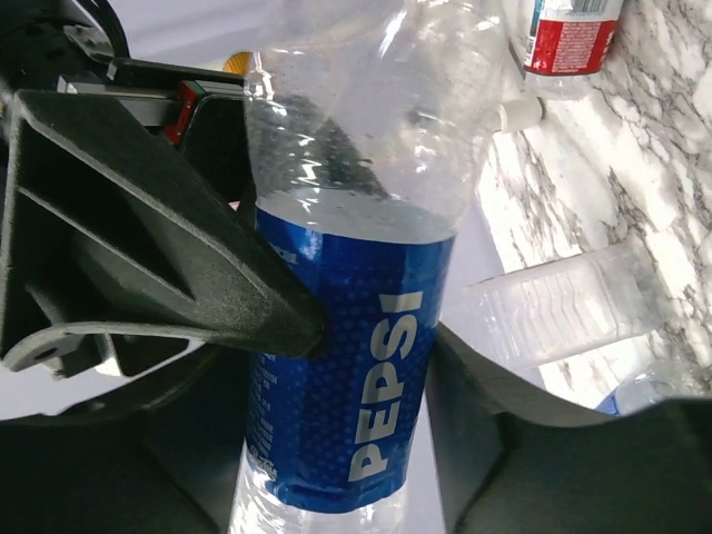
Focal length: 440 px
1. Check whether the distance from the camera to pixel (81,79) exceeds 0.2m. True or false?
False
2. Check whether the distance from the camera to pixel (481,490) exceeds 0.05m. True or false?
True
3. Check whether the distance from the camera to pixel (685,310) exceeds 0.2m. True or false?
True
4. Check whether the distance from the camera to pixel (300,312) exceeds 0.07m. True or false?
True
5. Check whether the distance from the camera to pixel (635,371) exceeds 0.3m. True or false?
True
